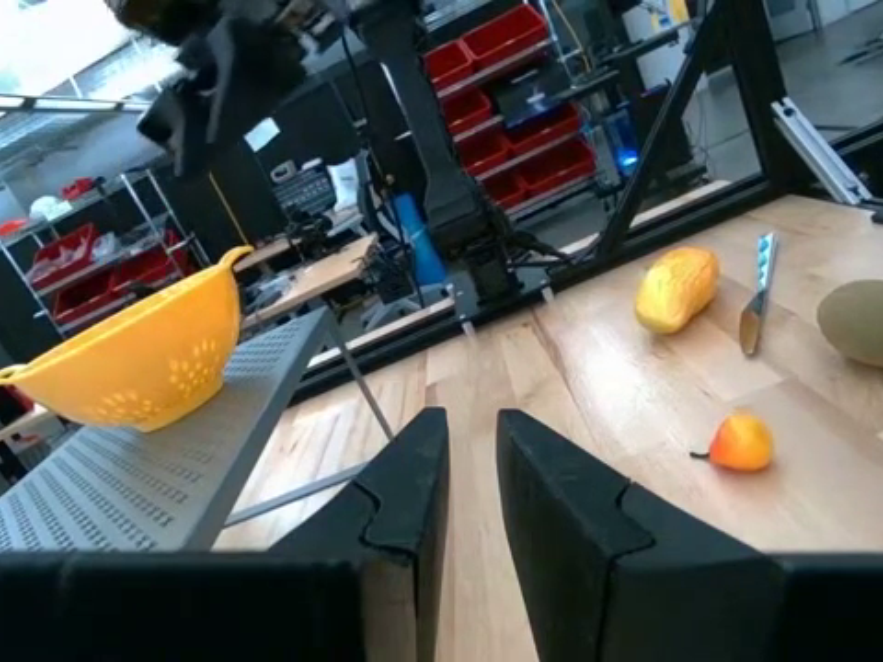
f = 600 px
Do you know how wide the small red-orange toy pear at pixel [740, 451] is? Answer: 33 mm
